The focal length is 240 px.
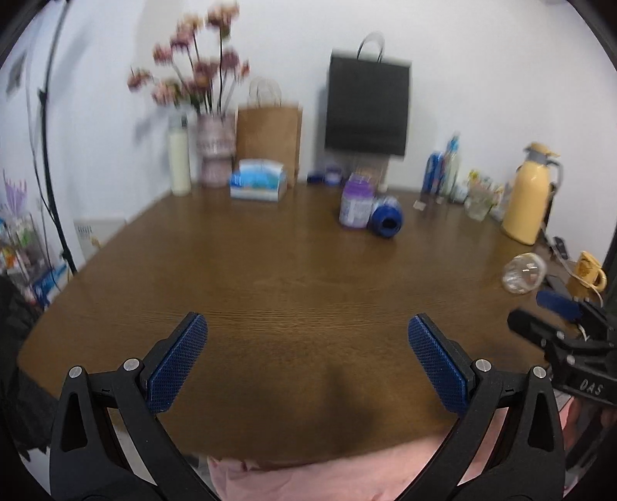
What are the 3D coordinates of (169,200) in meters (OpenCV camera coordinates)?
(-0.375, -0.121, 0.561)

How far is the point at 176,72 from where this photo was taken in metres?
0.564

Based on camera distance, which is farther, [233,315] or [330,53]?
[330,53]

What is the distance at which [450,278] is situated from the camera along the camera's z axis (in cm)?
33.6

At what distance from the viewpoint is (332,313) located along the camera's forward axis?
264mm

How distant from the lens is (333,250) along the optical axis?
0.392 metres

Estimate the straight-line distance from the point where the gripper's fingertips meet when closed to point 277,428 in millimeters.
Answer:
110

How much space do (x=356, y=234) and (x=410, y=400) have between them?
331 millimetres

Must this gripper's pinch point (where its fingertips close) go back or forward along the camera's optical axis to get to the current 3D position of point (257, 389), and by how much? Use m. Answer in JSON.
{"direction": "forward", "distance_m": 0.043}

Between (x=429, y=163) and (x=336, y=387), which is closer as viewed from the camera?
(x=336, y=387)

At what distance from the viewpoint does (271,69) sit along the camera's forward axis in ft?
2.013

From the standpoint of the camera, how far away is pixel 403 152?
65.0cm

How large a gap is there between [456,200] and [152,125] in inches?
46.92

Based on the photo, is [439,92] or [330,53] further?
[439,92]

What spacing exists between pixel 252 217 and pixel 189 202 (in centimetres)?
20.8

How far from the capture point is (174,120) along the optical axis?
0.513 meters

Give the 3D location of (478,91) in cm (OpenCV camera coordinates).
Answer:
(72.5, -64.7, 63.9)

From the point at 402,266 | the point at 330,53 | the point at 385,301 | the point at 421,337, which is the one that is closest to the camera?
the point at 421,337

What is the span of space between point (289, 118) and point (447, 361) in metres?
0.725

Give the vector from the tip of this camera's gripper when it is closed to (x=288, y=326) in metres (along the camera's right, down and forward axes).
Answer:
(-0.019, 0.052, 0.111)

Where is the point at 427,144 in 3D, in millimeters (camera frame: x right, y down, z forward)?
(462, -388, 768)

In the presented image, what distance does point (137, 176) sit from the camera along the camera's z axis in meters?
0.741

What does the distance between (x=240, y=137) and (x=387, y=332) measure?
2.292 feet

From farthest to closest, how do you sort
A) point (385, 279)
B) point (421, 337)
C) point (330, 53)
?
point (330, 53) → point (385, 279) → point (421, 337)

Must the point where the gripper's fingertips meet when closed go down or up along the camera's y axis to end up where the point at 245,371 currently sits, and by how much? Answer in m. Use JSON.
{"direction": "down", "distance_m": 0.079}

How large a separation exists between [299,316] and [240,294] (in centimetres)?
7.9

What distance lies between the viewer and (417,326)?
0.099 m
